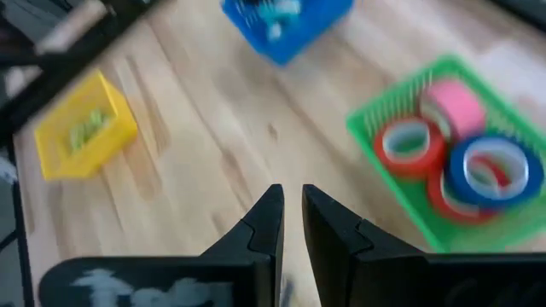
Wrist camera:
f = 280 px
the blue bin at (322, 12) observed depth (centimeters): 34.1
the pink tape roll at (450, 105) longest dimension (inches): 2.2
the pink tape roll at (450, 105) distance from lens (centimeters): 23.3
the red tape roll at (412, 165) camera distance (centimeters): 24.6
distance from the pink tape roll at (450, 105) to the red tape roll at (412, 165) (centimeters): 5.9
